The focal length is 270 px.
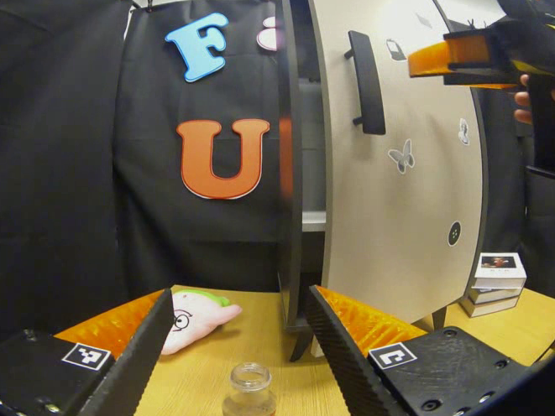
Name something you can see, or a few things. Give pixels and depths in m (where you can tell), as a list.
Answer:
- small clear bottle [249,412]
- handle [367,81]: 0.329 m
- soft toy [195,314]: 0.528 m

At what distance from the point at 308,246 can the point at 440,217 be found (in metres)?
0.232

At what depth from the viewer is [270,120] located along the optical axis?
804 mm

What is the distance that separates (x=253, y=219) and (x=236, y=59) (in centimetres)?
62.1

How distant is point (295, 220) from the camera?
0.374m

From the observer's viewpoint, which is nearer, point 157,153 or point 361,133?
point 361,133

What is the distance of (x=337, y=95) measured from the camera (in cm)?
34.1

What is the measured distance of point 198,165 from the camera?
31.69 inches

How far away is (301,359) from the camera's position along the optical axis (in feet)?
1.577

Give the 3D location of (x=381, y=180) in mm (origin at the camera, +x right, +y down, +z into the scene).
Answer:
(152, -41, 367)

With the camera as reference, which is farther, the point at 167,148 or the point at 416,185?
the point at 167,148

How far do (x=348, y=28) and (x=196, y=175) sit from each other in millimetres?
641

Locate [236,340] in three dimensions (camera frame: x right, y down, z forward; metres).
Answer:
(-0.085, 0.357, 0.558)

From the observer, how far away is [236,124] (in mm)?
791

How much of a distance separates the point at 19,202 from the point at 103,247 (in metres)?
0.334

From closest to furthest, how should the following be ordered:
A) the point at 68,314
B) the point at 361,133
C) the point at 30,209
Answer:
the point at 361,133 → the point at 30,209 → the point at 68,314

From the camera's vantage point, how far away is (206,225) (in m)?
0.828

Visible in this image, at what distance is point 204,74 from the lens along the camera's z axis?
0.786 metres
